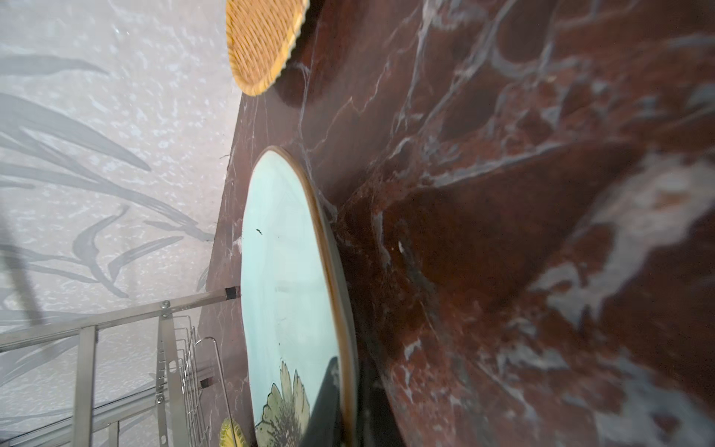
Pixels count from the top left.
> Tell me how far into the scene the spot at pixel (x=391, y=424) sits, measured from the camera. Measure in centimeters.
~6.4 cm.
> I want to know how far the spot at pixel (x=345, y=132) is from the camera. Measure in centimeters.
~16.3 cm.
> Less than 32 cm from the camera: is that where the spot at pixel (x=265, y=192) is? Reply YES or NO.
YES.
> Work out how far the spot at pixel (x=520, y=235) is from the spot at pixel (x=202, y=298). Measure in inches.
~14.0 in.
